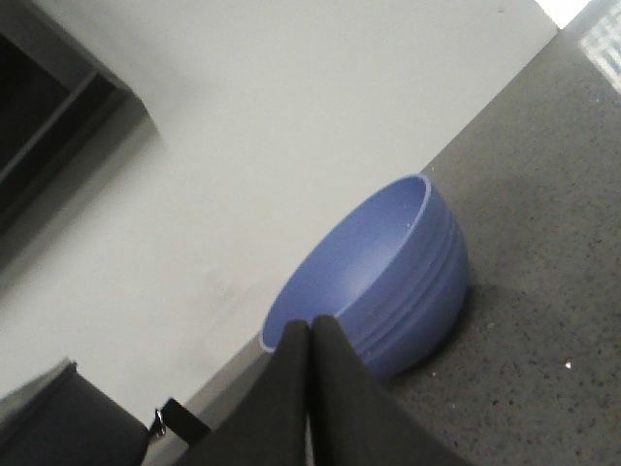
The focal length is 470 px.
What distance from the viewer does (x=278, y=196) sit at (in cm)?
59.5

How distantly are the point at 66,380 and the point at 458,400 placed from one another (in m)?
0.248

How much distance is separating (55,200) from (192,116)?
7.52 inches

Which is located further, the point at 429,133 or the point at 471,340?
the point at 429,133

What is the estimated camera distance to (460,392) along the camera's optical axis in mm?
242

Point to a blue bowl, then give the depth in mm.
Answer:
(388,282), 232 mm

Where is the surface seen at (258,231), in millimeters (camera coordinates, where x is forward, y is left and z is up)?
(599, 70, -11)

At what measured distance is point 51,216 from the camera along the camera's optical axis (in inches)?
22.58

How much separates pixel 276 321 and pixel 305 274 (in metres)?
0.052

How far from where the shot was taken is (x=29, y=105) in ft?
1.644

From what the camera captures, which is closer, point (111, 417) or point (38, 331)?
point (111, 417)

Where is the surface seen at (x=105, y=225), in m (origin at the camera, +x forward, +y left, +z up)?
(0.581, 0.254, -0.003)

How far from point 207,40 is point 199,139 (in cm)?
11.4

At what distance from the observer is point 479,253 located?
330 millimetres

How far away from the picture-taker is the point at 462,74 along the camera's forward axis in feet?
1.942

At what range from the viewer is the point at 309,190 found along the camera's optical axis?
59.8 cm

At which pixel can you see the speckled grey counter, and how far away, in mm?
(543, 292), 248 mm

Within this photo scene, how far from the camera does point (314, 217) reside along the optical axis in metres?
0.604

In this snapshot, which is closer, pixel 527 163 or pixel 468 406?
pixel 468 406
